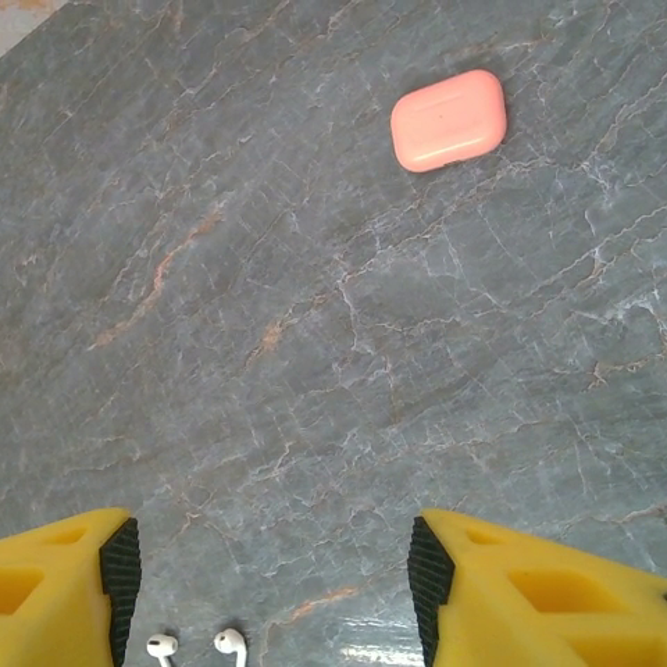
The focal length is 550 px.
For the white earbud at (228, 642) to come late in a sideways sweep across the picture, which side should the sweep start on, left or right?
right
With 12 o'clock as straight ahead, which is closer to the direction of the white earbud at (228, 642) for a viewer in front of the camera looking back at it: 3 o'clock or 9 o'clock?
3 o'clock
